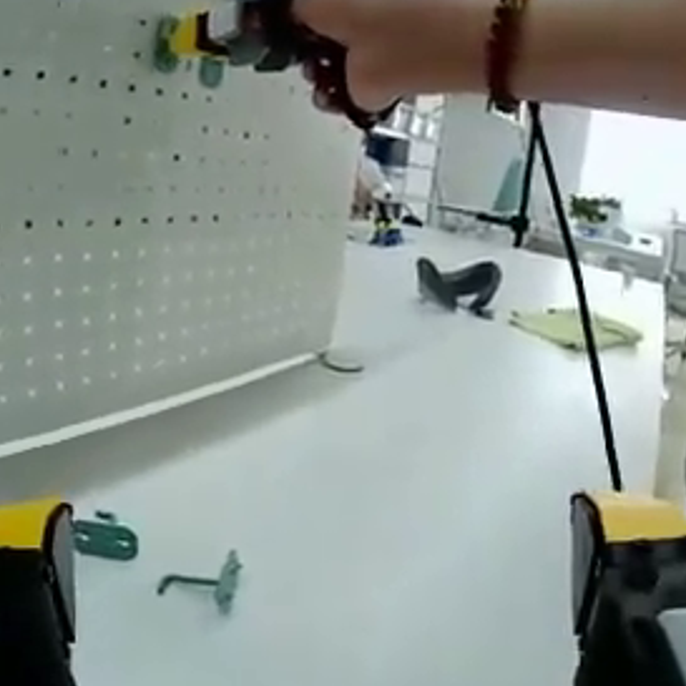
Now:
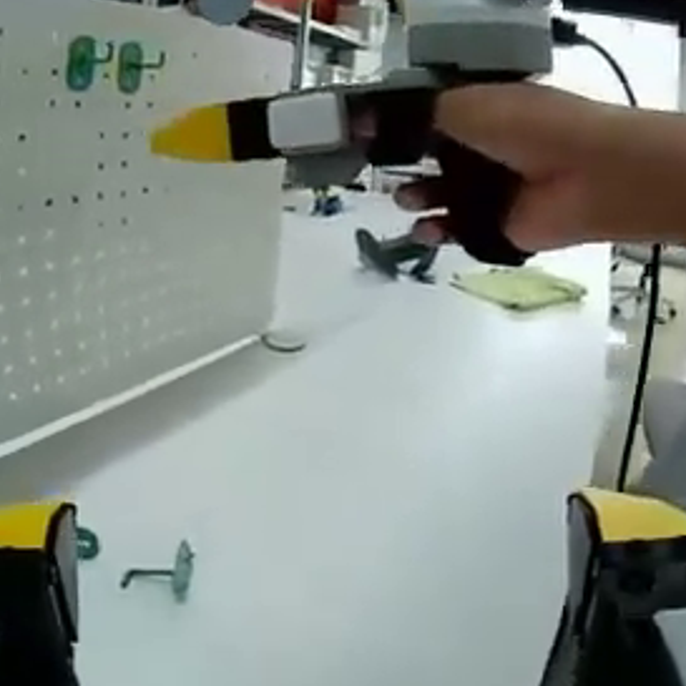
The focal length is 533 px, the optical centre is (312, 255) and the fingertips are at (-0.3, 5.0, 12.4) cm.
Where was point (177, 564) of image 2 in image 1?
[222, 574]
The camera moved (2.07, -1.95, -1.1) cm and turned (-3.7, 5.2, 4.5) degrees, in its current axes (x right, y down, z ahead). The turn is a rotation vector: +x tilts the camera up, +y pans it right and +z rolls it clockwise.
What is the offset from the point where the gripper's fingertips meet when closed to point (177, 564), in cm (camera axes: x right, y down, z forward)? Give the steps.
In image 1: (222, 574)
Lens distortion: too large to triangulate
Depth ≈ 27.5 cm
Right of the camera ≈ -8.2 cm
Down from the camera ≈ 18.6 cm
Offset = (right, down, depth) - fingertips = (-8.2, 18.6, 27.5) - (-0.3, 5.0, 12.4) = (-7.9, 13.6, 15.1) cm
Between the fingers? no
